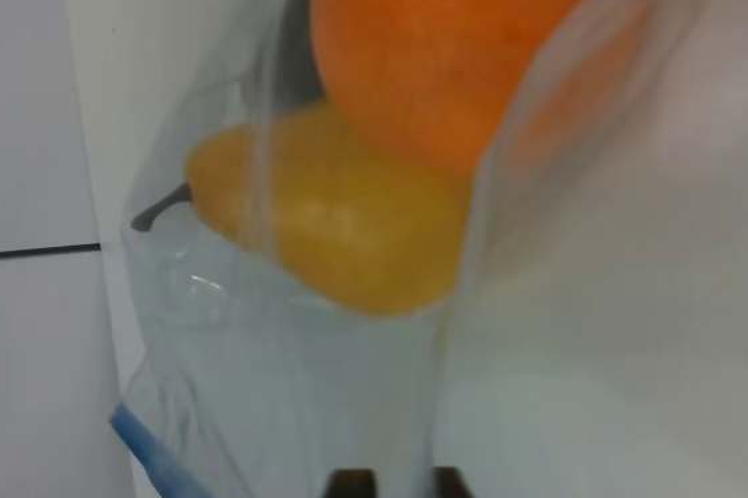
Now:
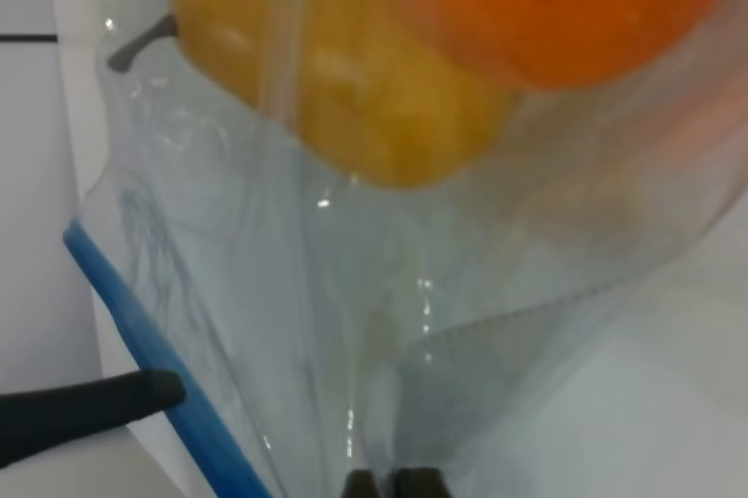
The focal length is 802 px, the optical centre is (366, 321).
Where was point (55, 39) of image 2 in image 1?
[98, 247]
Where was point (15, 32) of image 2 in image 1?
[61, 246]
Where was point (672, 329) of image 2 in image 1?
out of view
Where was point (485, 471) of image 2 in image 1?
out of view
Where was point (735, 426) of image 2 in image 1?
out of view
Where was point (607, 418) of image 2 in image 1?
out of view
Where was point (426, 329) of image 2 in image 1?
out of view
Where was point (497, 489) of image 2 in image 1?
out of view
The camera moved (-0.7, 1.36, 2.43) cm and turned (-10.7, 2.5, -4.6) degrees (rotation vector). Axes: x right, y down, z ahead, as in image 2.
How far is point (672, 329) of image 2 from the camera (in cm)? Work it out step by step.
Same point in image 1: out of view, so can't triangulate
Estimated depth ≈ 20.9 cm
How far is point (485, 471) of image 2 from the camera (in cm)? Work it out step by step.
Same point in image 1: out of view, so can't triangulate
Estimated depth ≈ 28.6 cm
